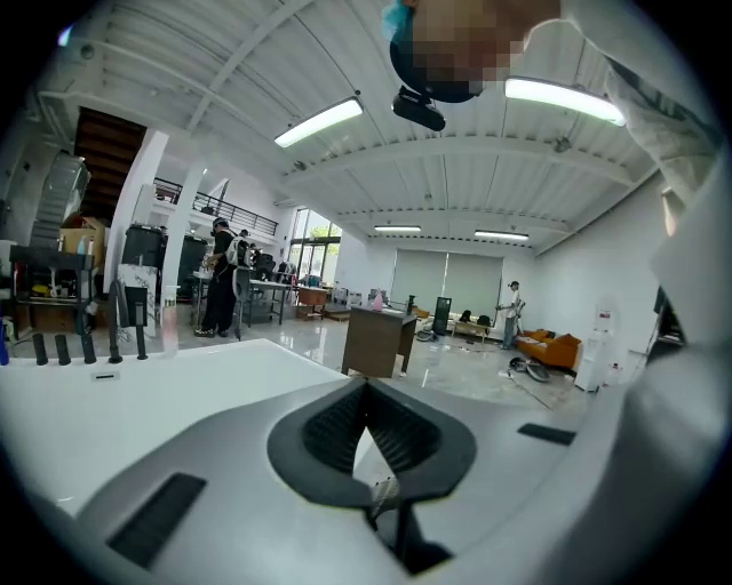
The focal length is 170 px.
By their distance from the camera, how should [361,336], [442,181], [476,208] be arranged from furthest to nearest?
[476,208] > [442,181] > [361,336]

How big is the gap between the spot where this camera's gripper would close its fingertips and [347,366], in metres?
1.530

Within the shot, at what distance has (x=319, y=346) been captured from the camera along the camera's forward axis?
2.482 metres

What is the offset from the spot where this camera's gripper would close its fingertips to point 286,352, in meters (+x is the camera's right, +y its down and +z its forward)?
(-0.384, 0.239, 0.651)

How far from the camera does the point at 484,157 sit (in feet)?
5.593

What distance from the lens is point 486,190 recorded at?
2382 millimetres

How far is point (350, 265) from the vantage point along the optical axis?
5.568 m

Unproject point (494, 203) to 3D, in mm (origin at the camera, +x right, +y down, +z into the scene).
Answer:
(2518, -1713, 2682)

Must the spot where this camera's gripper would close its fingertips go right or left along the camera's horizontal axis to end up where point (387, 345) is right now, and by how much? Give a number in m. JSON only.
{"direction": "right", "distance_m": 0.169}

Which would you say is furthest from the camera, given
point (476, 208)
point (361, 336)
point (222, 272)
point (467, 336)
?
point (467, 336)

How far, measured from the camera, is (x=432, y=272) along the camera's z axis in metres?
4.869

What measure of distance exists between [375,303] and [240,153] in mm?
3272

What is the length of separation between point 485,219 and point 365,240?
11.331 feet

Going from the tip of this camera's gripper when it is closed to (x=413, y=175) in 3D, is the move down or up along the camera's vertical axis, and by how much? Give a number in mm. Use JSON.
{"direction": "up", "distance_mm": 2015}

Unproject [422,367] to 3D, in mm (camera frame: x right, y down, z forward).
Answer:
(796, 1052, 2217)

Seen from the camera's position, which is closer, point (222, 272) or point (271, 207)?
point (222, 272)

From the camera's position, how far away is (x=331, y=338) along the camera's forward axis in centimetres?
293.7

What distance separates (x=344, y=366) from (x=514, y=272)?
529.8 centimetres

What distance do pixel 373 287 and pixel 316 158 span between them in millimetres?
3728

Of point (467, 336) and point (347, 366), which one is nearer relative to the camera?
point (347, 366)

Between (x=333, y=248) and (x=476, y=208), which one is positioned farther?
(x=333, y=248)

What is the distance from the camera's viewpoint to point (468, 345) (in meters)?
3.648

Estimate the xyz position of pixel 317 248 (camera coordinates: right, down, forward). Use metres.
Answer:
(-1.511, -1.375, 5.279)

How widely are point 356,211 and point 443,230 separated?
2412 millimetres

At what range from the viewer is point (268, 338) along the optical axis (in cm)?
235.2

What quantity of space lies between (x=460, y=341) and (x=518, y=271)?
2.728 meters

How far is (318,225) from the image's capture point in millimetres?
5255
